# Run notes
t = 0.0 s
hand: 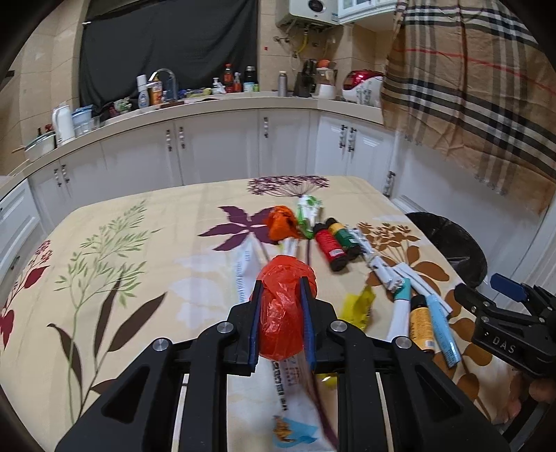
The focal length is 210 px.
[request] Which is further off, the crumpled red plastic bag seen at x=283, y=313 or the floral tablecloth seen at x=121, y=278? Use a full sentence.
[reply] As for the crumpled red plastic bag seen at x=283, y=313 and the floral tablecloth seen at x=121, y=278, the farther away is the floral tablecloth.
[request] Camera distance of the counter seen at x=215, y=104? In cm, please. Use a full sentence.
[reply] The z-distance from the camera to the counter seen at x=215, y=104 is 86.3 centimeters.
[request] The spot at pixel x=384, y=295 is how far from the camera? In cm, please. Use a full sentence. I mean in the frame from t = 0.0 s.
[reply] Seen from the camera, the spot at pixel x=384, y=295 lies at a depth of 20.6 centimeters.
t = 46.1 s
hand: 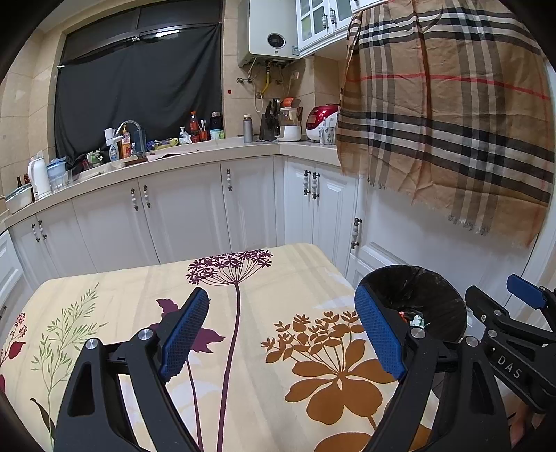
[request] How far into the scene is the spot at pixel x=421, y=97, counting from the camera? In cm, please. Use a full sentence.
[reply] Relative to the camera, the spot at pixel x=421, y=97 sits at a depth of 32.1 centimeters.
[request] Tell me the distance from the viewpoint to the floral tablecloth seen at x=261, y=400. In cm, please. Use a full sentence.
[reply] Looking through the camera, the floral tablecloth seen at x=261, y=400 is about 17.1 centimeters away.
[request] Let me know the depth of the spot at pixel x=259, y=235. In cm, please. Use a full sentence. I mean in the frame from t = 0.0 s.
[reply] The camera depth at the spot at pixel x=259, y=235 is 28.7 centimeters.
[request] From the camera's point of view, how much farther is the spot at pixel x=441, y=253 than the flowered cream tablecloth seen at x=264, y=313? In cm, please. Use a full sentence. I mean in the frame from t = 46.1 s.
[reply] Along the optical axis, the spot at pixel x=441, y=253 is offset behind the flowered cream tablecloth seen at x=264, y=313 by 14.7 centimeters.
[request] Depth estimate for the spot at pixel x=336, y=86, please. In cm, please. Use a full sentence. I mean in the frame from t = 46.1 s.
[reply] The spot at pixel x=336, y=86 sits 123.6 centimeters from the camera.
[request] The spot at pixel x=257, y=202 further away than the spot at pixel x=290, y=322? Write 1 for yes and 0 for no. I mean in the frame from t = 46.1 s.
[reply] 1
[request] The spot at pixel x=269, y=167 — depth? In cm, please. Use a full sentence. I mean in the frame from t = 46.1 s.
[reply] The spot at pixel x=269, y=167 is at a depth of 113.4 centimeters.
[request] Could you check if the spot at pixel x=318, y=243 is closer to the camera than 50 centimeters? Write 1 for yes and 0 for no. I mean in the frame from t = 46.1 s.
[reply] 0
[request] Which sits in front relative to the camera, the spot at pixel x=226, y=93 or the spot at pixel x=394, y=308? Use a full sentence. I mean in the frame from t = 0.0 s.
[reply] In the comparison between the spot at pixel x=226, y=93 and the spot at pixel x=394, y=308, the closer to the camera is the spot at pixel x=394, y=308.
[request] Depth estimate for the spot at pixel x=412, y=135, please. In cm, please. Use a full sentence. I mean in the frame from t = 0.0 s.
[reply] Judging by eye, the spot at pixel x=412, y=135 is 51.0 centimeters from the camera.
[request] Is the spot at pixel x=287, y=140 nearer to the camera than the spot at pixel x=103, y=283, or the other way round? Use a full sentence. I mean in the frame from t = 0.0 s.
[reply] Of the spot at pixel x=103, y=283 and the spot at pixel x=287, y=140, the shallower in depth is the spot at pixel x=103, y=283.
